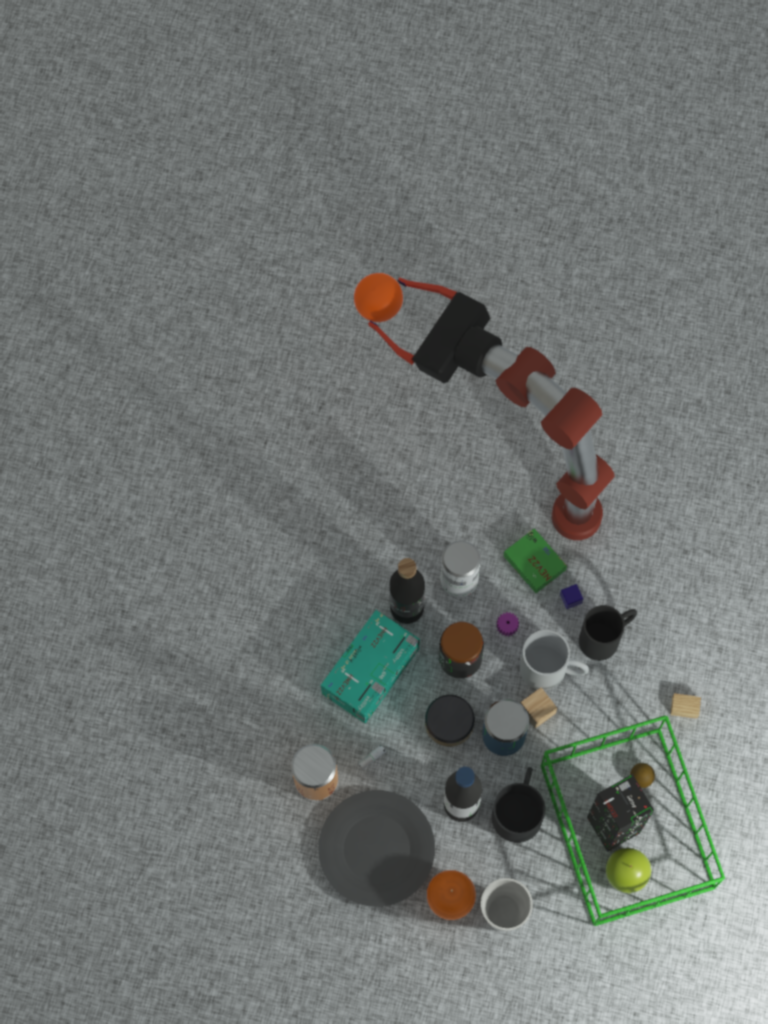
[INFO] distance camera to the can at pixel x=505, y=727 (m): 3.24
[INFO] the plate at pixel x=376, y=848 depth estimate (m): 3.28
[INFO] measured depth of the spot at pixel x=436, y=731 (m): 3.32
[INFO] sensor-to-bottle at pixel x=407, y=592 distance (m): 3.27
[INFO] the spot at pixel x=393, y=636 camera depth (m): 3.34
[INFO] farther of the spot at pixel x=549, y=630 and the spot at pixel x=134, y=23: spot at pixel x=134, y=23
[INFO] the spot at pixel x=584, y=1023 camera depth (m): 3.19
[INFO] the spot at pixel x=486, y=718 depth (m): 3.25
